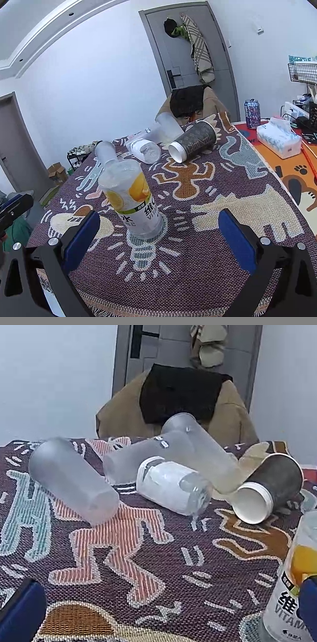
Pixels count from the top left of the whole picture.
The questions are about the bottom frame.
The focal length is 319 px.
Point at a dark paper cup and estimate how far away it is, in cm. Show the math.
Location: (270, 486)
Endpoints: (252, 474), (282, 504)
Span in pixels = √((282 − 252)² + (504 − 474)²) = 42 px
True span ≈ 6.7 cm
Distance from the camera = focal length × true span / span in pixels = 319 × 6.7 / 42 = 50.9 cm
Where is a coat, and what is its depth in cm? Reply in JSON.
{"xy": [176, 403], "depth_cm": 115.0}
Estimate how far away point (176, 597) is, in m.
0.326
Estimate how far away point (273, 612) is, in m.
0.252
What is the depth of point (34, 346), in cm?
157.6
